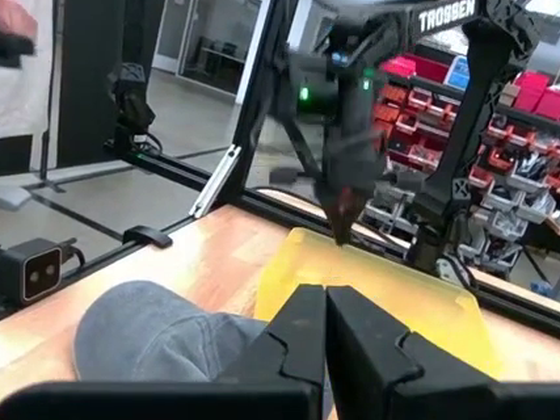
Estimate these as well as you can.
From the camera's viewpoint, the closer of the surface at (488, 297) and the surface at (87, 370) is the surface at (87, 370).
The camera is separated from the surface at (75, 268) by 17.3 inches.
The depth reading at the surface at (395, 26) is 17.9 inches.
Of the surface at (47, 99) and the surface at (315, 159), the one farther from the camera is the surface at (47, 99).
